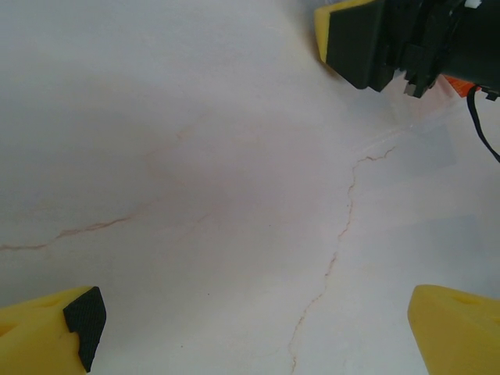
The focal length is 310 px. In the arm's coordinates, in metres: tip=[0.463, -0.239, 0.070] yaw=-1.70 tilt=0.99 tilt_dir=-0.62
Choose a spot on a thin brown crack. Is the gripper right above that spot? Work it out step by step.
Thin brown crack: at (292, 344)
Going straight down, the gripper lands at: (188, 304)
Gap right in the image ≈ 0.058 m
Gap up in the image ≈ -0.019 m
Image right, in the arm's axes = (cos(yaw), sin(yaw)) = (cos(-1.70), sin(-1.70)) = (-0.129, -0.992)
Image up, in the arm's axes = (-sin(yaw), cos(yaw)) = (0.992, -0.129)
Move = gap right × image right + gap up × image up = 0.058 × (-0.129, -0.992) + (-0.019) × (0.992, -0.129) = (-0.026, -0.055) m
New position = tip + move = (0.463, -0.239) + (-0.026, -0.055) = (0.437, -0.294) m
Length of the move = √((-0.026)² + (-0.055)²) = 0.061 m
Lined up (within 0.02 m)? 0.061 ≥ 0.02, so no
